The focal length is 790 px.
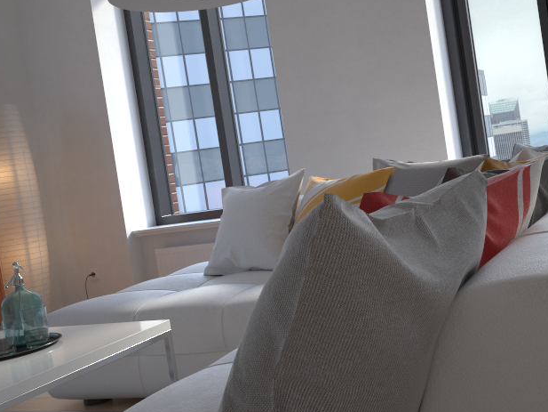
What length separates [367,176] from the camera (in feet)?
11.3

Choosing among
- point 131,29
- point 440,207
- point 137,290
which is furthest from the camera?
point 131,29

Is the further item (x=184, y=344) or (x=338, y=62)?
(x=338, y=62)

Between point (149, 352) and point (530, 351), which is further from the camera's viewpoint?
point (149, 352)

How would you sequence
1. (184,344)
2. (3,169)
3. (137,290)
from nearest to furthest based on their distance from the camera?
(184,344) < (137,290) < (3,169)

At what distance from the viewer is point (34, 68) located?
570 centimetres

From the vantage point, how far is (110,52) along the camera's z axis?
5534 millimetres

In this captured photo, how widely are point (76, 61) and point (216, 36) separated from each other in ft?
3.17

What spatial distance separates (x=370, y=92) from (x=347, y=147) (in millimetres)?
350

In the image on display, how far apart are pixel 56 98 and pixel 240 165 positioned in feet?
4.47

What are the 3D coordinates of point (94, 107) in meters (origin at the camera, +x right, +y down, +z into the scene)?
(-1.22, -0.67, 5.49)

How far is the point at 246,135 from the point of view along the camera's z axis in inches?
216

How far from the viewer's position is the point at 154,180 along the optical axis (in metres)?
5.74

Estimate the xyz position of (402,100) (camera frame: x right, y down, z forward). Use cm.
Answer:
(74, -61, 446)

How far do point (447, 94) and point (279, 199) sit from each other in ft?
4.76

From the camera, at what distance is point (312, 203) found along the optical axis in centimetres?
353

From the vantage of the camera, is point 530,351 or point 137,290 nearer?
point 530,351

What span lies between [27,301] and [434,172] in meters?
1.70

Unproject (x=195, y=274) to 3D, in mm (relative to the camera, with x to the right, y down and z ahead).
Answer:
(-371, 327, 3839)

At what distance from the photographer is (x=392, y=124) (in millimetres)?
4510

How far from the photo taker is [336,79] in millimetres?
4641

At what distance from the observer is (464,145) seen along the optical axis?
15.3 ft

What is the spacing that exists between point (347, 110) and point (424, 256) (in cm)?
381
